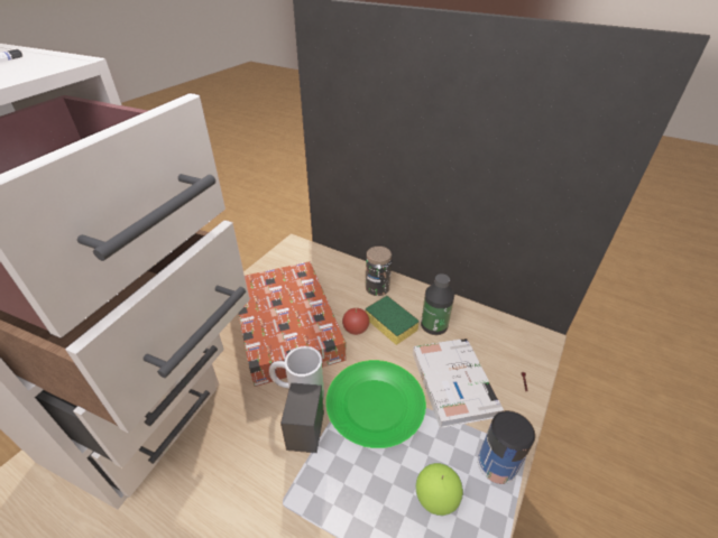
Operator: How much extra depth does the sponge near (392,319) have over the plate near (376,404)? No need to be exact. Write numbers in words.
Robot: Thirteen centimetres.
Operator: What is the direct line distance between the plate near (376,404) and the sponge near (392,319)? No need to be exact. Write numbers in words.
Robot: Twenty centimetres.
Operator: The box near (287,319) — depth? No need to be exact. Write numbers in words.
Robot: Ninety centimetres.
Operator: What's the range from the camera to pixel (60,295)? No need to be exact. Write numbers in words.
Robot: Thirty-three centimetres.
